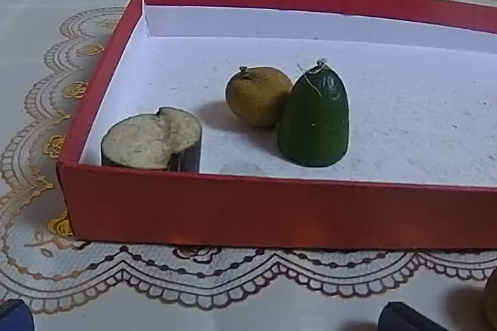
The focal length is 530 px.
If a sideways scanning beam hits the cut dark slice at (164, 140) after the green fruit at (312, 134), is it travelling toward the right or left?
left
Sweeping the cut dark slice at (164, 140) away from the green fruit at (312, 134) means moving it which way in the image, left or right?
left
